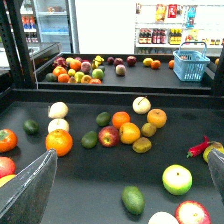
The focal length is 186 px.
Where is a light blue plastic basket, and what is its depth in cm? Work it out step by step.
Position in the image: (191, 65)
Endpoints: (174, 62), (210, 61)
Apparent span = sqrt((210 - 174)**2 + (62 - 61)**2) = 36 px
Physical span ~ 26.4 cm
Distance from the camera = focal length * physical span / apparent span = 186 * 26.4 / 36 = 136.4 cm
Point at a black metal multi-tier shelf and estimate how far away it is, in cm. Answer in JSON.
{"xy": [179, 138], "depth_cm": 78.5}
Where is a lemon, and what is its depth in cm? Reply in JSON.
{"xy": [147, 61], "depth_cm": 170.1}
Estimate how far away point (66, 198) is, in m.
0.54
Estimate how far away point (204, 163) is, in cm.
66.2
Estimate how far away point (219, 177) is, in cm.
9.0
